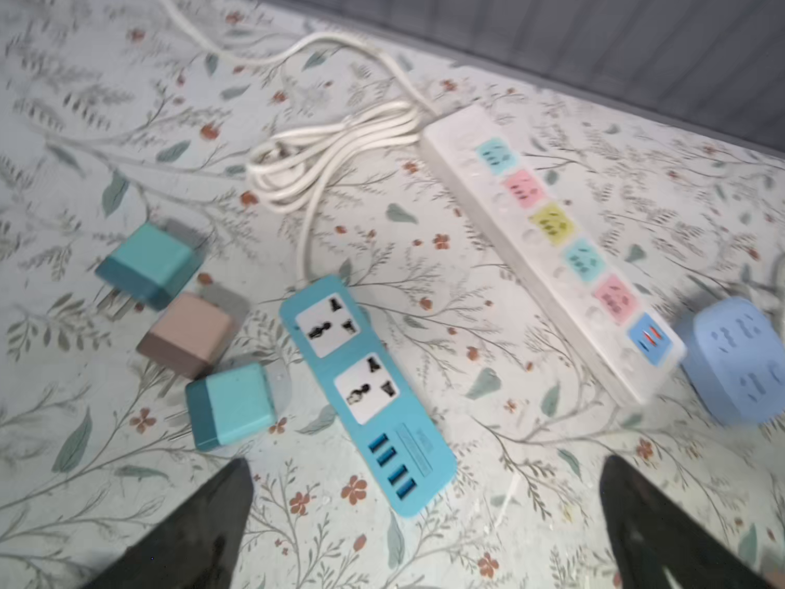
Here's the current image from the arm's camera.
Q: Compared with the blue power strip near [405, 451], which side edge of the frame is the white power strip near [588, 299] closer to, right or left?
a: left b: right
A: b
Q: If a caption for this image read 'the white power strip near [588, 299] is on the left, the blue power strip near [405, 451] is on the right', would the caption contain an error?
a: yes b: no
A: a
